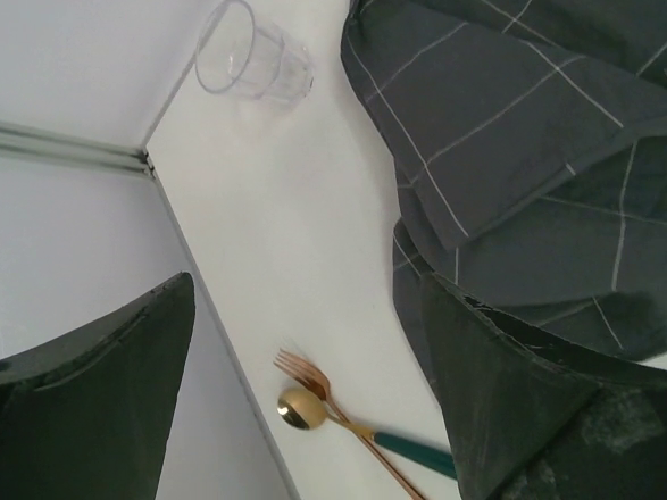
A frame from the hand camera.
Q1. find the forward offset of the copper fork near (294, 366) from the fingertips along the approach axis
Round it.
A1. approx. 4 inches

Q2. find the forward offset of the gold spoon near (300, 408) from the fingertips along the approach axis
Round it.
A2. approx. 2 inches

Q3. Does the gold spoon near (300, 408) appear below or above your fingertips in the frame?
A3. below

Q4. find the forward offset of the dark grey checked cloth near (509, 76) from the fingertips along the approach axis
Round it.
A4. approx. 7 inches

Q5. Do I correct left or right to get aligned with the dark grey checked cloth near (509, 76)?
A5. right

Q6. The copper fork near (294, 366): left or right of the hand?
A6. left

